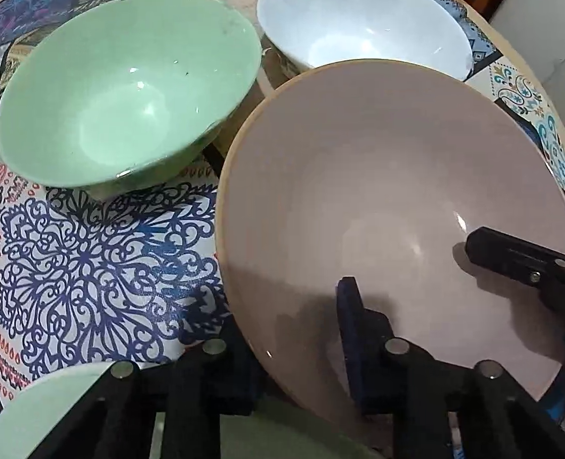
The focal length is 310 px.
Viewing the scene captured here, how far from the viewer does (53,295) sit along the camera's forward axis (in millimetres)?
110

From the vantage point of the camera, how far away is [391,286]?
13.2 centimetres

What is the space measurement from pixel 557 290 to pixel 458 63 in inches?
5.93

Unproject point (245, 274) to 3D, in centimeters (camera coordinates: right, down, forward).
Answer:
(-1.1, 1.3, 8.8)

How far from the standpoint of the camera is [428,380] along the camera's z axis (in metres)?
0.062

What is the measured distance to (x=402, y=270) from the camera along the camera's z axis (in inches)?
5.34

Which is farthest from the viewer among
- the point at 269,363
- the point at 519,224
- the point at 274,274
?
the point at 519,224

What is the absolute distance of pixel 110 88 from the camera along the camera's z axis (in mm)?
159

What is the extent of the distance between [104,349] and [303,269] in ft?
0.293

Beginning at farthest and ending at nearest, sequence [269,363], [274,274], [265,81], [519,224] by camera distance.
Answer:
[265,81] > [519,224] > [274,274] > [269,363]

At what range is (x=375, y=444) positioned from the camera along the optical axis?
6.4 centimetres

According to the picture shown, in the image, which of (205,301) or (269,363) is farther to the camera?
(205,301)

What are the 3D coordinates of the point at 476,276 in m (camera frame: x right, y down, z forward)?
(0.095, 0.025, 0.131)

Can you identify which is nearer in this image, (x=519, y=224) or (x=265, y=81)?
(x=519, y=224)

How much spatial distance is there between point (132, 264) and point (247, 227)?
61mm

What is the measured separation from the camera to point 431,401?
0.055m

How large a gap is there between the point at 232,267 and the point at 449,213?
115mm

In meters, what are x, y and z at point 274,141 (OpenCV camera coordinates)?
(-0.003, -0.031, 0.106)

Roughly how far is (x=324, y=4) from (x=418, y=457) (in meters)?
0.257

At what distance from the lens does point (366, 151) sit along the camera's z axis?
0.440ft

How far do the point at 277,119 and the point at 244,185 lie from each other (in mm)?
29

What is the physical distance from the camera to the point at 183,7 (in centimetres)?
14.5

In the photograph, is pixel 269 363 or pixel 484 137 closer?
pixel 269 363
